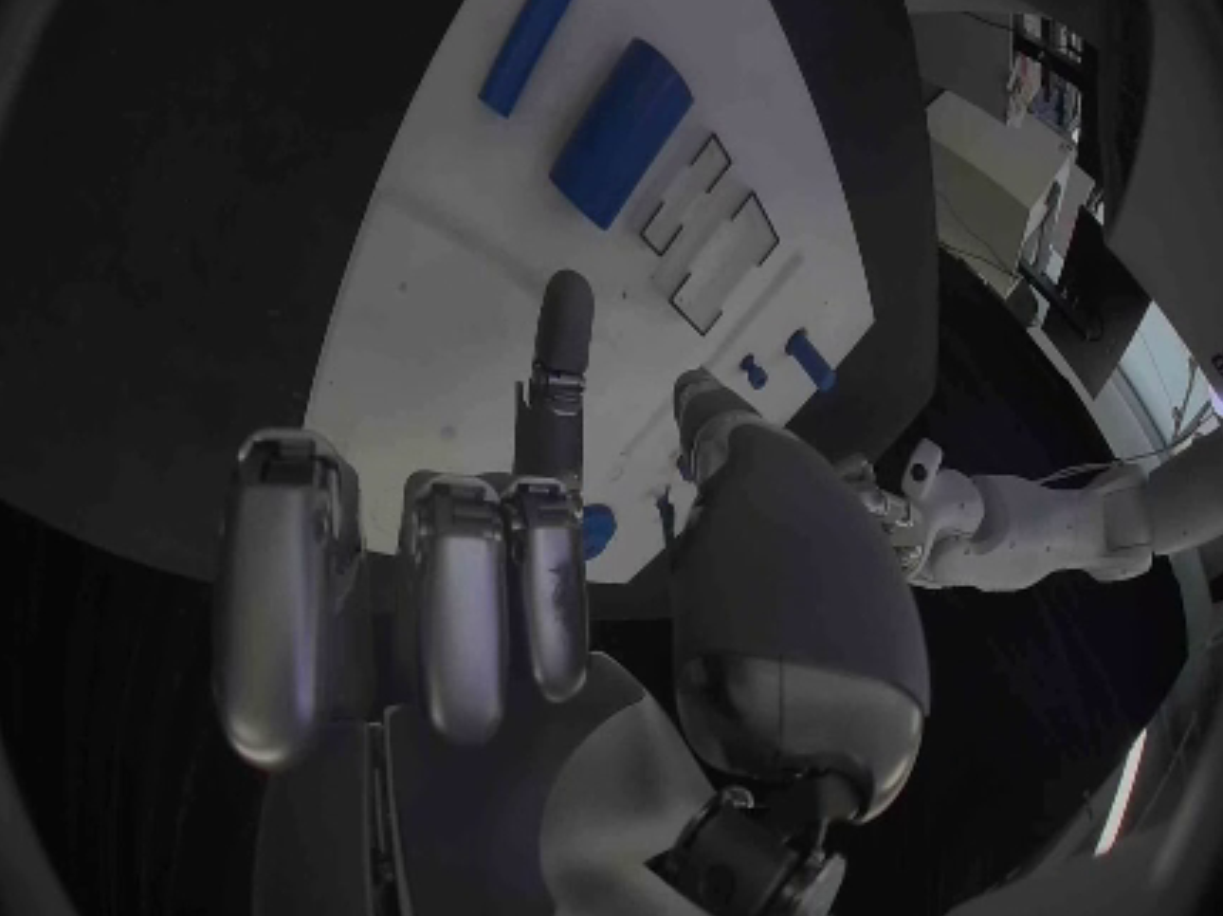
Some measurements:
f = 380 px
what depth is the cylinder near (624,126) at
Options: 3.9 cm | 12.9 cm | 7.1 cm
12.9 cm
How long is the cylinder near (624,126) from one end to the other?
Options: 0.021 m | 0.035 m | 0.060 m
0.060 m
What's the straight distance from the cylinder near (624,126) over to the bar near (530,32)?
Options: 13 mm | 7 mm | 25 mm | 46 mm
46 mm
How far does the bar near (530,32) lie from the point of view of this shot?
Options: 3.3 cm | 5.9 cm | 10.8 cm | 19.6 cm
10.8 cm
